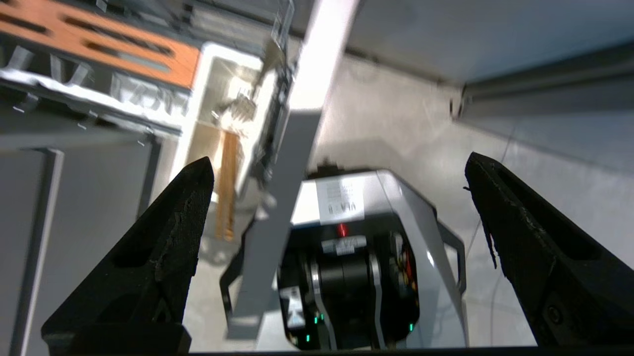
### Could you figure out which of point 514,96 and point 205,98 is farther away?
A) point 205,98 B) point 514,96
B

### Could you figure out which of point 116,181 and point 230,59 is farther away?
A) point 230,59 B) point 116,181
B

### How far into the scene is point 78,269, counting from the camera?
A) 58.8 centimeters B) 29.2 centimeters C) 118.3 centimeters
A

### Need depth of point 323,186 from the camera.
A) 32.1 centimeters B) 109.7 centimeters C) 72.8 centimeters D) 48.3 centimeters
C

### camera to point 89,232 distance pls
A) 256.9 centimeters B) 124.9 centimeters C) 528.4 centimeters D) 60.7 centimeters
D

